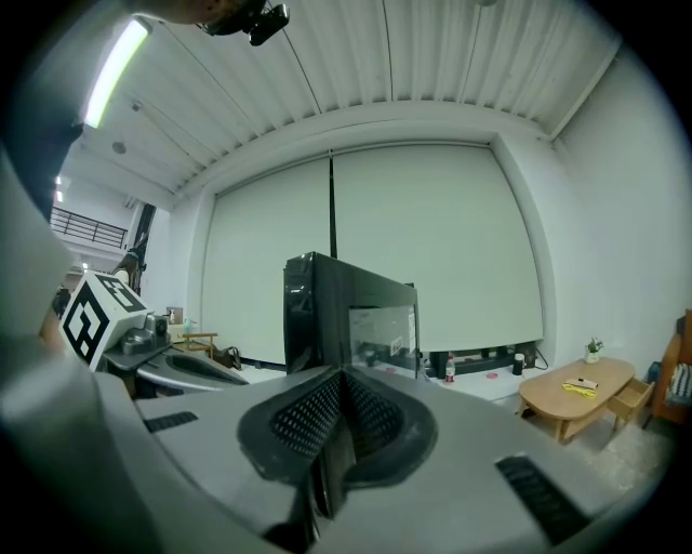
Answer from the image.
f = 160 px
(1) i need the depth for the spot at <347, 319>
Reply in plain English.
Solution: Somewhere near 0.13 m.
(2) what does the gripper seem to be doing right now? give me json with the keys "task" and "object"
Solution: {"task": "holding or grasping an object", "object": "shiny black box-like item"}
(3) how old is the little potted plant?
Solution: the photo can't tell me how old the plant is.
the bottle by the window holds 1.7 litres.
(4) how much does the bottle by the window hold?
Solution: 1.7 litres
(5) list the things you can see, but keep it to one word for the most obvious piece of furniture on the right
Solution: table
